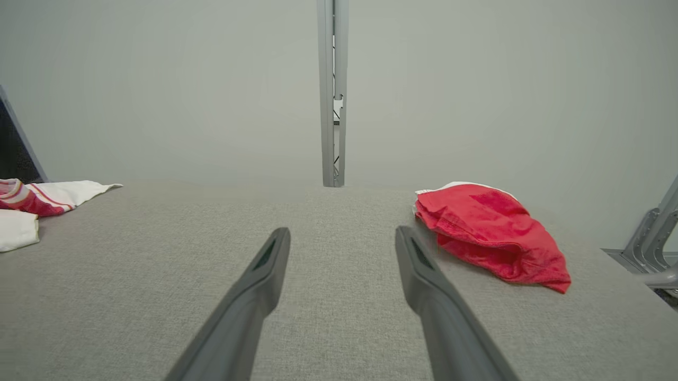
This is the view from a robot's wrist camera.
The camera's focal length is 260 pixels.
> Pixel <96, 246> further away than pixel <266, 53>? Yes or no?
No.
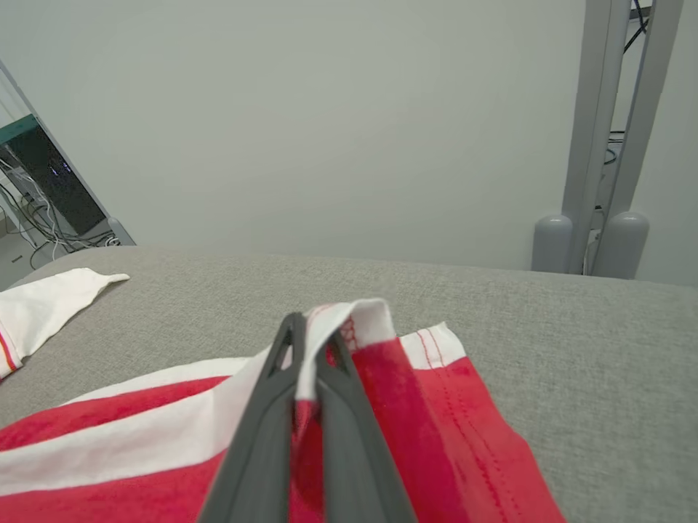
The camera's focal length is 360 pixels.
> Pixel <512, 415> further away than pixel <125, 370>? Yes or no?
No.
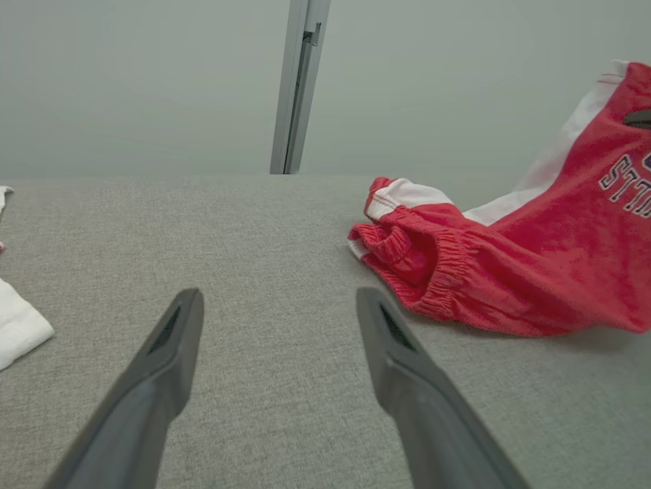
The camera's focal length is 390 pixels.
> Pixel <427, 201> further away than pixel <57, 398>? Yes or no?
Yes.
